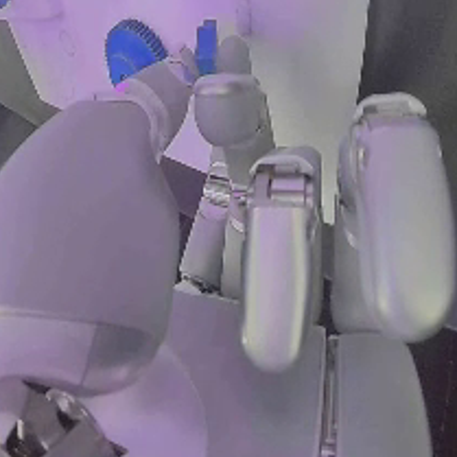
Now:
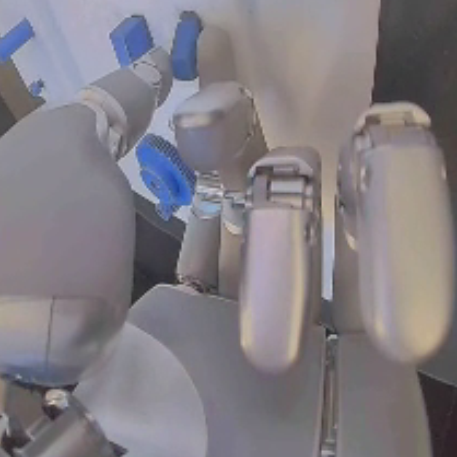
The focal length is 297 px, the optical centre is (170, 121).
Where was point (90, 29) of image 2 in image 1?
out of view
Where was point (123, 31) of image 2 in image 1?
out of view
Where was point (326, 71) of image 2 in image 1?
out of view
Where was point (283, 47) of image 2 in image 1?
out of view
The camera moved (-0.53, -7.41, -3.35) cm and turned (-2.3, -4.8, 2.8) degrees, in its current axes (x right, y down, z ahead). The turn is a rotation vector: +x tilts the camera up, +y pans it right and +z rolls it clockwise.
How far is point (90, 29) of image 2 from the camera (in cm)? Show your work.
In image 1: out of view, so can't triangulate
Estimated depth ≈ 20.2 cm
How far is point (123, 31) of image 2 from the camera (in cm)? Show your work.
In image 1: out of view, so can't triangulate
Estimated depth ≈ 14.7 cm
